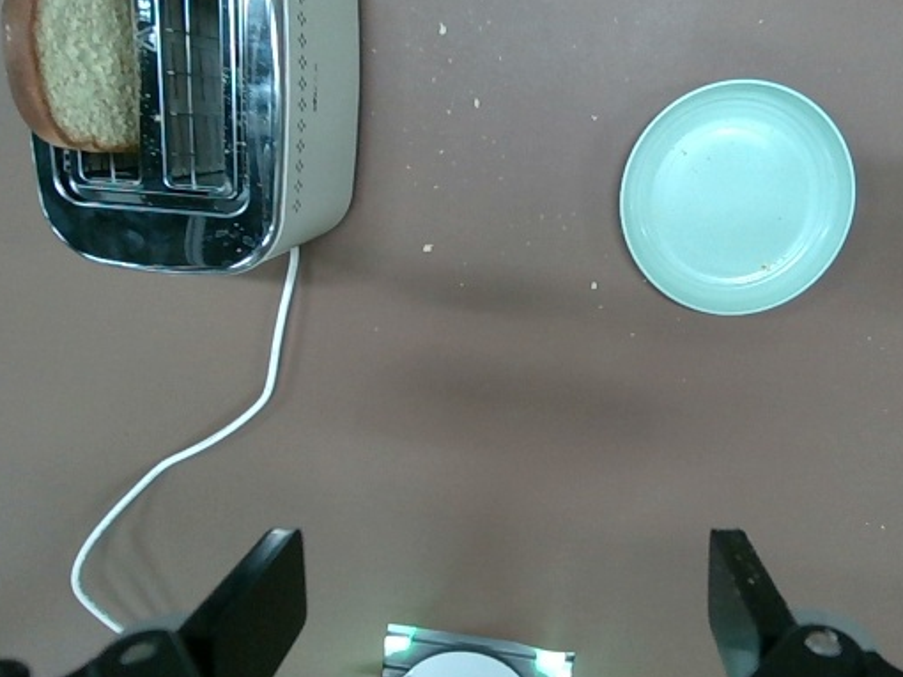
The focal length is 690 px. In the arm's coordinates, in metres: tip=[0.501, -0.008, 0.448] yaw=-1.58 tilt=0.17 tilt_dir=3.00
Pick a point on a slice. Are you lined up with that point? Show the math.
Slice: at (69, 9)
Where the gripper would land: (552, 222)
Gap right in the image ≈ -0.257 m
Gap up in the image ≈ 0.158 m
Image right, in the arm's axes = (cos(yaw), sin(yaw)) = (cos(-1.58), sin(-1.58)) = (-0.009, -1.000)
Image up, in the arm's axes = (-sin(yaw), cos(yaw)) = (1.000, -0.009)
Move = gap right · image right + gap up · image up = -0.257 · (-0.009, -1.000) + 0.158 · (1.000, -0.009) = (0.160, 0.256) m
Goal = tip + move = (0.501, -0.008) + (0.160, 0.256) = (0.661, 0.248) m
Length of the move = √(0.160² + 0.256²) = 0.302 m
Lined up (within 0.02 m)? 0.302 ≥ 0.02, so no
